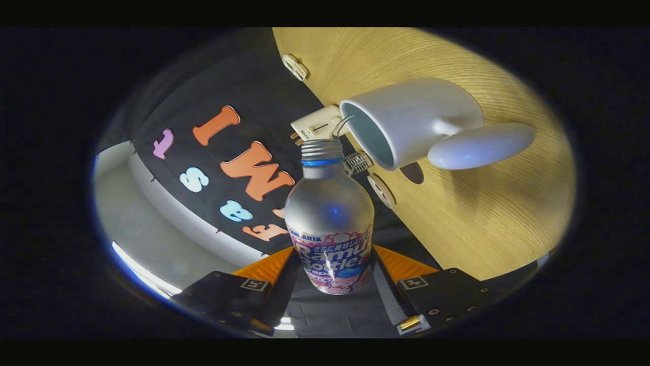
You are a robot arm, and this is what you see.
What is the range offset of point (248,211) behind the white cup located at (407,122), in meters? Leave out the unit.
1.003
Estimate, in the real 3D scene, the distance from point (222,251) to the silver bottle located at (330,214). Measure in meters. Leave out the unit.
2.433
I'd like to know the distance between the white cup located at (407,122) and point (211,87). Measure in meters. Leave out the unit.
0.893
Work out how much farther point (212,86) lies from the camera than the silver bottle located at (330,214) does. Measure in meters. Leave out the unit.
0.383
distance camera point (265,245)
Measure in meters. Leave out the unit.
1.455
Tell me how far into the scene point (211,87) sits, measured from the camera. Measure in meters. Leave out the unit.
0.485
